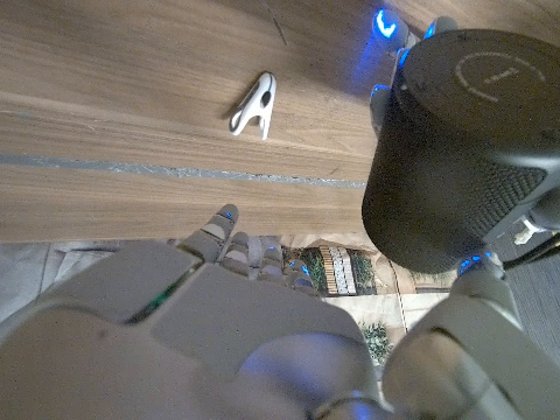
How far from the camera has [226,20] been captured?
0.173 meters

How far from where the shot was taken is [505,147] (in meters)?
0.083

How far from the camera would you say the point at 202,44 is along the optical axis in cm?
18.6

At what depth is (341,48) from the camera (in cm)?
20.0

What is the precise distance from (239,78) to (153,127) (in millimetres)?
95

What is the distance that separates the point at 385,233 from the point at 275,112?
6.34 inches

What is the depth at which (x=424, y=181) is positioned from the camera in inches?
4.29

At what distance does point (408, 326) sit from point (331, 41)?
71.6 centimetres

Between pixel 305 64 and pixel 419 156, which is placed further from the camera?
pixel 305 64

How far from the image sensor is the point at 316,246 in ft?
2.177

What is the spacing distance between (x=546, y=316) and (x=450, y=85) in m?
2.270

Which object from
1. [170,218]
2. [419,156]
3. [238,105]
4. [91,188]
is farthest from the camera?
[170,218]

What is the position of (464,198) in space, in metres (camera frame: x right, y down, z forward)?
(0.077, -0.004, 0.102)

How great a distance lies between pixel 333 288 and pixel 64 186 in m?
0.530

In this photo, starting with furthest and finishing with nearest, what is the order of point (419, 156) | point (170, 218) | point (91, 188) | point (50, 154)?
point (170, 218), point (91, 188), point (50, 154), point (419, 156)

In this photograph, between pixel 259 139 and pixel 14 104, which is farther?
pixel 259 139

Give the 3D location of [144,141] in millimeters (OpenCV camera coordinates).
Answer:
(-130, -61, 266)

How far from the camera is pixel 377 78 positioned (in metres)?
0.232

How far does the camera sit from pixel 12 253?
1.429ft

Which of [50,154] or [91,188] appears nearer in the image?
[50,154]

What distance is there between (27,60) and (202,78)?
0.104m

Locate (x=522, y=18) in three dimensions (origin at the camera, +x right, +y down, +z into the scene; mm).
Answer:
(189, -138, 194)

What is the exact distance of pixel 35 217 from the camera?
14.57 inches
